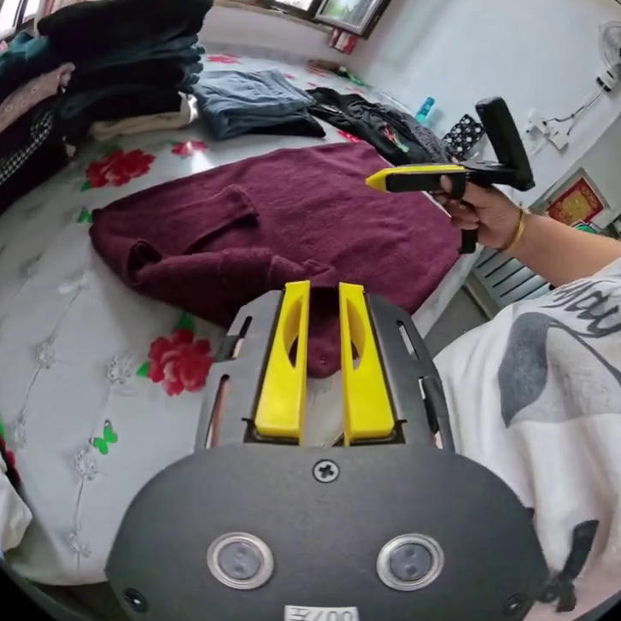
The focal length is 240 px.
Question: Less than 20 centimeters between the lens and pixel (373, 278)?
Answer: No.

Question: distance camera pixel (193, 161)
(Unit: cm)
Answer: Approx. 48.7 centimeters.

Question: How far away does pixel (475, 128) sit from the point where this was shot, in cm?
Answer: Approx. 134.1 centimeters.

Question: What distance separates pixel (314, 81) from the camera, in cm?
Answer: Approx. 125.3 centimeters.

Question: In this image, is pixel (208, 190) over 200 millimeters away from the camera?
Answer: Yes.

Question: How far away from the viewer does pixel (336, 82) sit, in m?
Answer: Approx. 1.444 meters.

